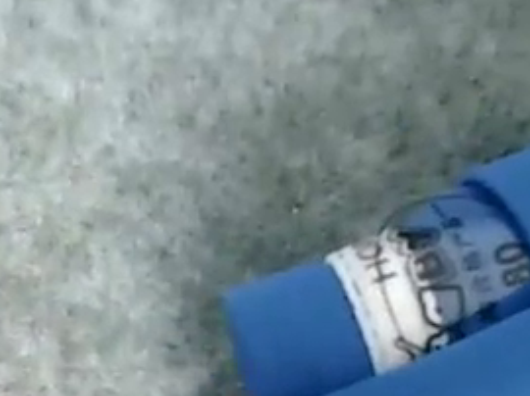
Planning a pinch grasp: is the label narrower than the 4 cm finger gap? Yes
